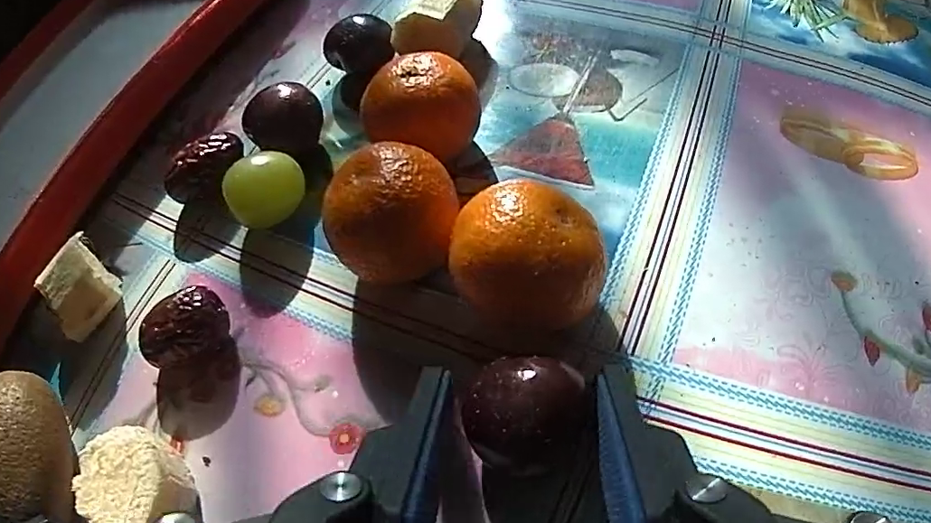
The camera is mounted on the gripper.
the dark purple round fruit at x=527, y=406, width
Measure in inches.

1.0 in or so.

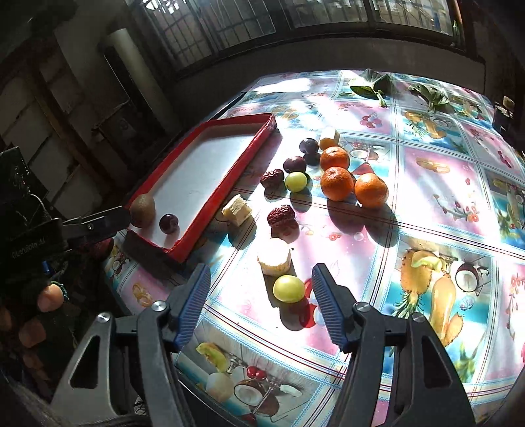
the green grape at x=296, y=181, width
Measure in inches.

0.9 in or so.

